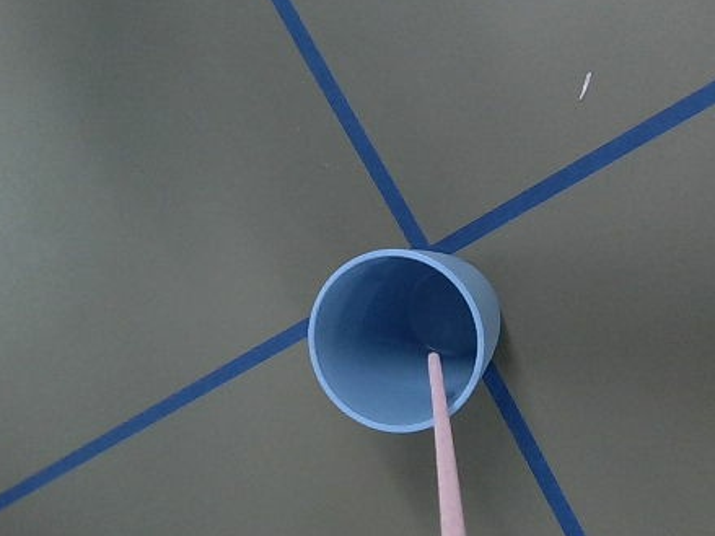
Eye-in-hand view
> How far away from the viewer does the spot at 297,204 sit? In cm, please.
45.2
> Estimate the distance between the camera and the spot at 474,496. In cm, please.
42.7
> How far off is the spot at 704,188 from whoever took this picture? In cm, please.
36.8
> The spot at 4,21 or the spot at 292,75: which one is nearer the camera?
spot at 292,75
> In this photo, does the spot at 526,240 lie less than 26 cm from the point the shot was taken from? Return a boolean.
false
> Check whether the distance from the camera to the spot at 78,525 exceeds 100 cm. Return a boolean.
false
